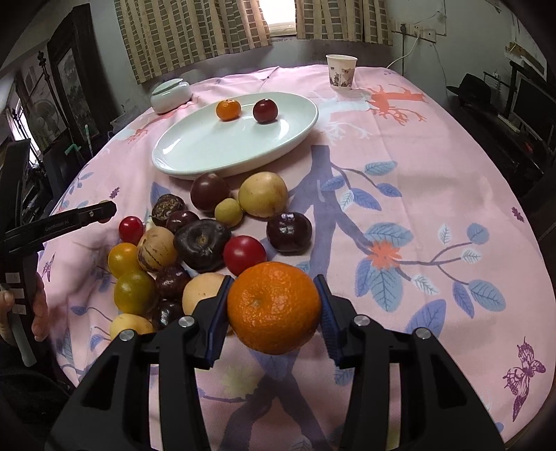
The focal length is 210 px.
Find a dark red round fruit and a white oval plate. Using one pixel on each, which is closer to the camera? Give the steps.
Dark red round fruit: pixel (244, 252), depth ≈ 14.9 cm
White oval plate: pixel (199, 144), depth ≈ 30.7 cm
Depths: 14.9 < 30.7
Answer: dark red round fruit
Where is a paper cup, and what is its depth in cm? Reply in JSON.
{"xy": [340, 65], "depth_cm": 34.9}
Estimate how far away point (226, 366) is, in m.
0.12
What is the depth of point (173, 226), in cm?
17.9
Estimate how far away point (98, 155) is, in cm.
42.3
